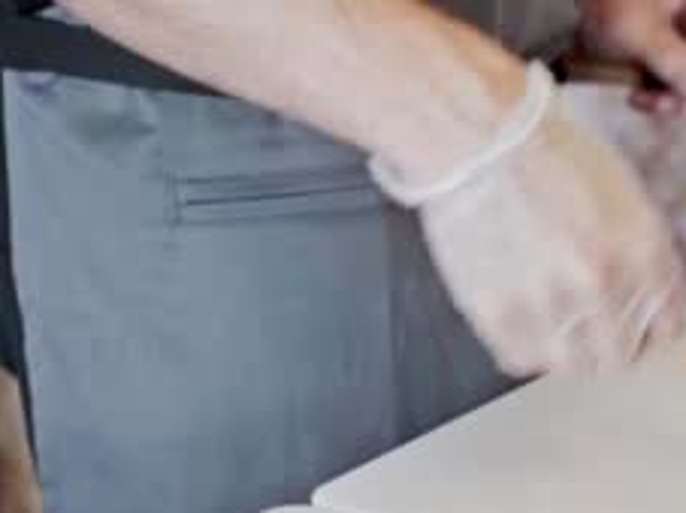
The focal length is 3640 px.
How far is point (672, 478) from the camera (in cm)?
197.4
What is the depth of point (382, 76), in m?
1.87
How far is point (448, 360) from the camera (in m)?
2.24
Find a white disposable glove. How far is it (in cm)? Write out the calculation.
Location: (551, 245)
Edge pixels: (478, 155), (639, 351)
Span in pixels = sqrt((639 - 478)**2 + (351 - 155)**2) = 254 px
Real span ~ 13.1 cm
Depth = focal length * real span / span in pixels = 3640 * 13.1 / 254 = 187.7 cm
